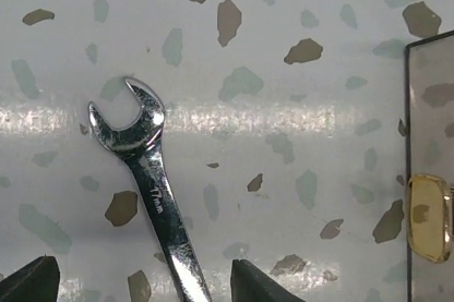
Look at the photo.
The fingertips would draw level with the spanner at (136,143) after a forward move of 7.4 cm.
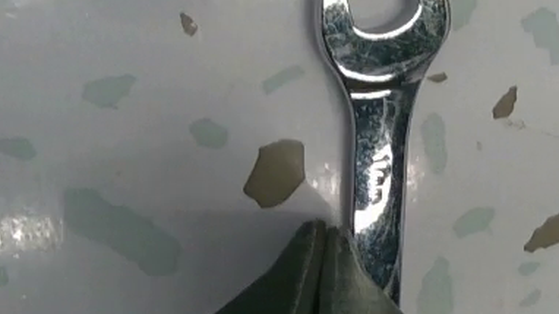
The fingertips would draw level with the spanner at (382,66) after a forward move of 2.7 cm.
